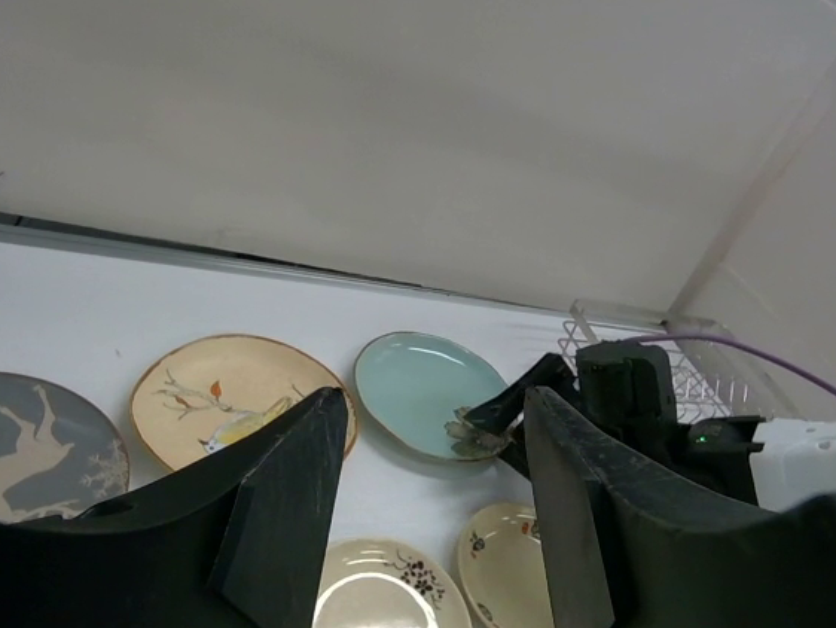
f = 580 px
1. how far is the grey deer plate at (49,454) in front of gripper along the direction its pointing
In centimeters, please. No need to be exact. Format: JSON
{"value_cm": 12}
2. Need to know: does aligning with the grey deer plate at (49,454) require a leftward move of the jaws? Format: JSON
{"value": true}
